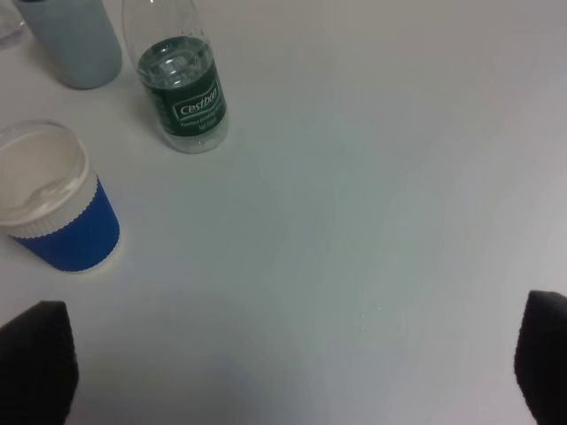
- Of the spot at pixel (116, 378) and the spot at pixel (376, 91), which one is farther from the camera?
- The spot at pixel (376, 91).
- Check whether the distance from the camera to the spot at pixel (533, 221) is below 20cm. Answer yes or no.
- No.
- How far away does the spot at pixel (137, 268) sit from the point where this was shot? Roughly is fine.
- 38cm.
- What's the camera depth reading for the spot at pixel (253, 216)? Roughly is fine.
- 40cm.
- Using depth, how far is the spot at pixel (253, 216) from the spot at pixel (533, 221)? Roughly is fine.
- 20cm.
